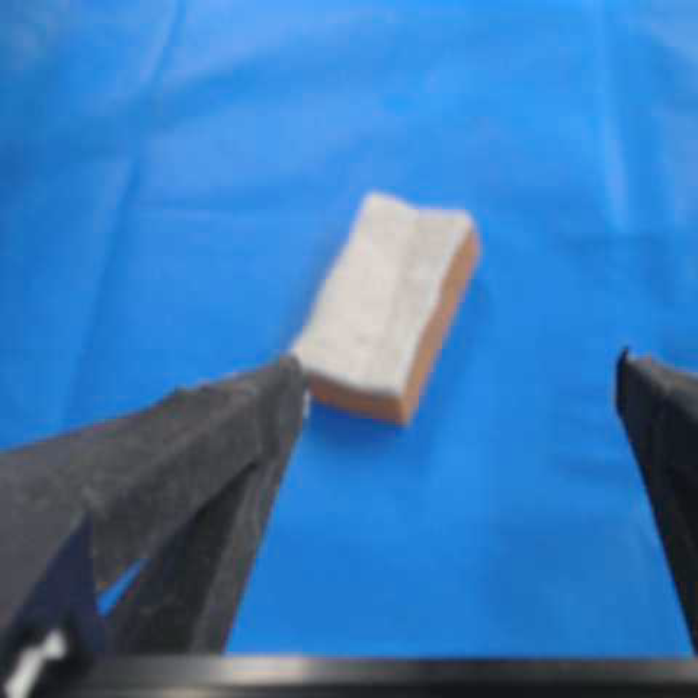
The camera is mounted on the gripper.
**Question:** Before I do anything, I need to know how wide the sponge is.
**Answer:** Approximately 6.2 cm.

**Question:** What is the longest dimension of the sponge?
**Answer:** Approximately 10.6 cm.

